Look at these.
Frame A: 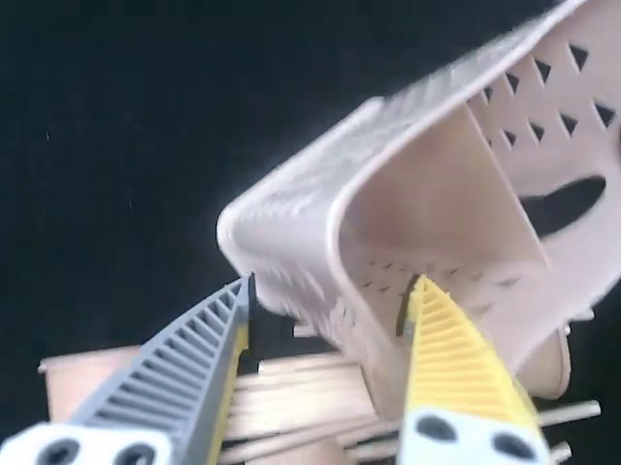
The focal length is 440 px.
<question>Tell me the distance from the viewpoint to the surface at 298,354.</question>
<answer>It's about 25.8 centimetres away.</answer>
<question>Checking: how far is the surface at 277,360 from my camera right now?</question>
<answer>The depth is 25.5 centimetres.</answer>
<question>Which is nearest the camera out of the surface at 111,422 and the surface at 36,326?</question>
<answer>The surface at 111,422, by the look of it.</answer>
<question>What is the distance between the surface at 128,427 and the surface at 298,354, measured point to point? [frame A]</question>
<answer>Close to 18.8 centimetres.</answer>
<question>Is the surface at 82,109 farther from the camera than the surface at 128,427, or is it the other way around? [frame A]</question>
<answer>the surface at 82,109</answer>
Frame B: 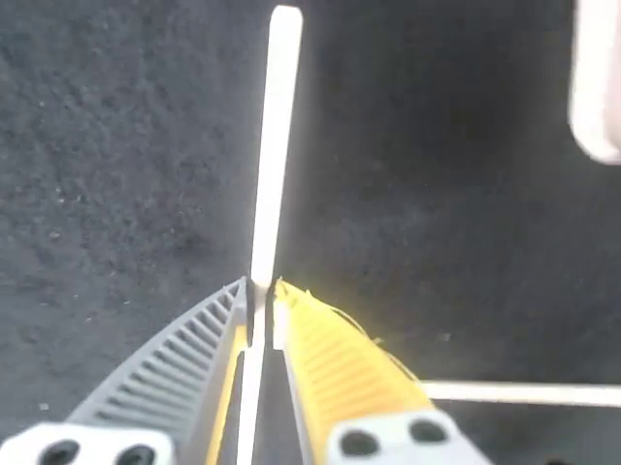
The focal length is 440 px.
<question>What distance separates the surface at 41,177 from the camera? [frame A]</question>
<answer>The depth is 29.2 centimetres.</answer>
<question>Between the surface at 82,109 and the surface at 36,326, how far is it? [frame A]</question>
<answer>approx 15.4 centimetres</answer>
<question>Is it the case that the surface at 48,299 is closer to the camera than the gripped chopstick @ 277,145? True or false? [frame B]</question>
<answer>false</answer>
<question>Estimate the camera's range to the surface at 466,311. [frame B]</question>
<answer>The camera is 15.9 centimetres from the surface at 466,311.</answer>
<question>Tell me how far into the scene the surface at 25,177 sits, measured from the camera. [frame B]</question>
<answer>11.6 centimetres, roughly.</answer>
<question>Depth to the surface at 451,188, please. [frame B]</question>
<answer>The camera is 12.7 centimetres from the surface at 451,188.</answer>
